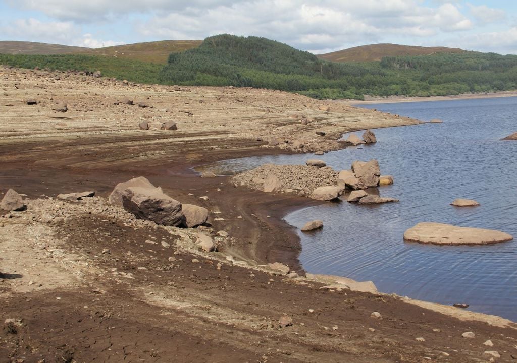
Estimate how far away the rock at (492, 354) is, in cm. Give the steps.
Opposite edges: (485, 350), (500, 356)
Physical size: about 27.5 cm
Size in pixels = sqrt((500 - 485)^2 + (356 - 350)^2) = 16 px
Focal length: about 550 px
Depth = focal length * physical size / size in pixels = 550 * 27.5 / 16 = 945.3 cm
